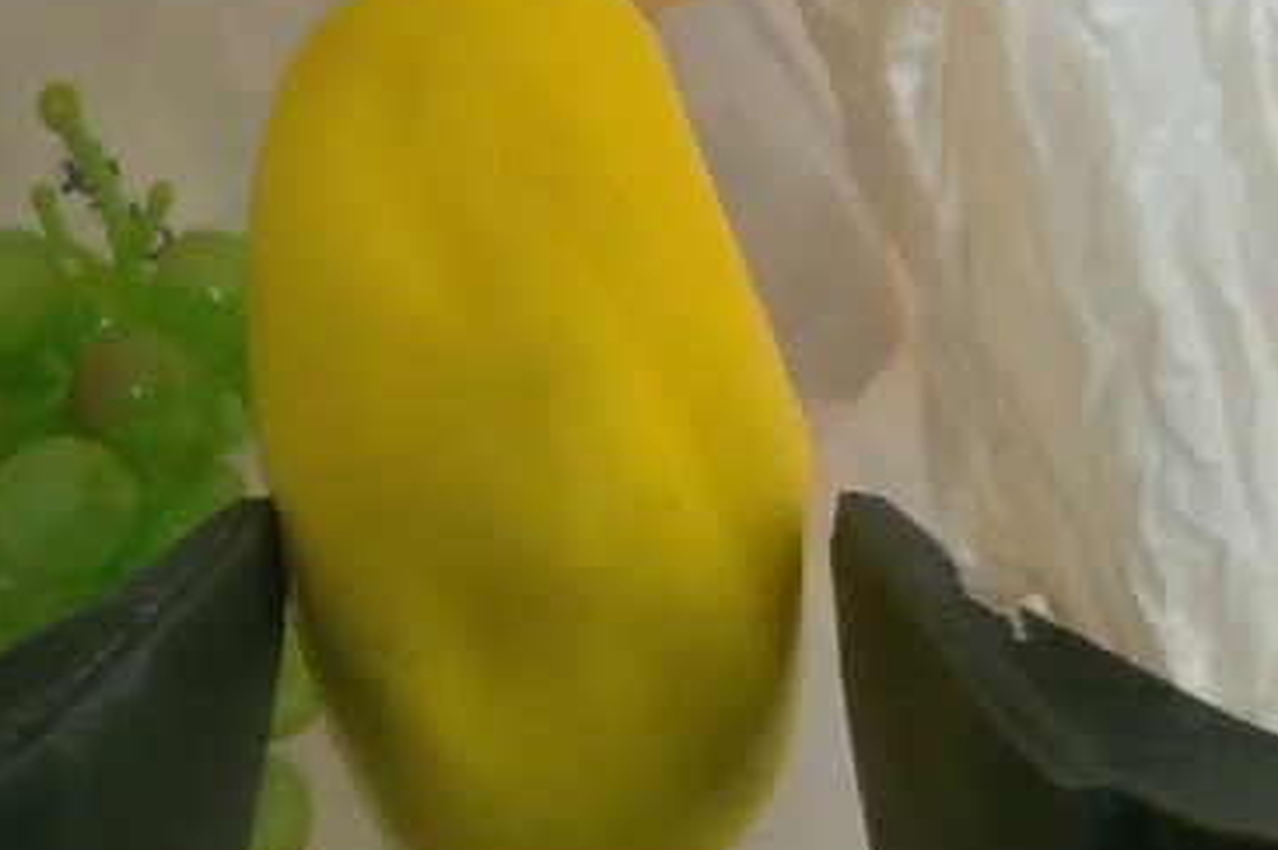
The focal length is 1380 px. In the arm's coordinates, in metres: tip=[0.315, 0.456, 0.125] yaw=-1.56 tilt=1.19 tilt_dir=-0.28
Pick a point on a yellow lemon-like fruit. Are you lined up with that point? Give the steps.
Yellow lemon-like fruit: pixel (530, 449)
Spot straight below the gripper: (559, 531)
Offset right in the picture ≈ -0.017 m
Offset up in the picture ≈ 0.005 m
Picture right, in the arm's axes = (cos(yaw), sin(yaw)) = (cos(-1.56), sin(-1.56)) = (0.011, -1.000)
Picture up, in the arm's axes = (-sin(yaw), cos(yaw)) = (1.000, 0.011)
Move = offset right * picture right + offset up * picture up = -0.017 * (0.011, -1.000) + 0.005 * (1.000, 0.011) = (0.005, 0.017) m
New position = tip + move = (0.315, 0.456) + (0.005, 0.017) = (0.320, 0.473) m
Distance to move = sqrt(0.005^2 + 0.017^2) = 0.018 m
Lined up (within 0.02 m)? 0.018 < 0.02, so yes
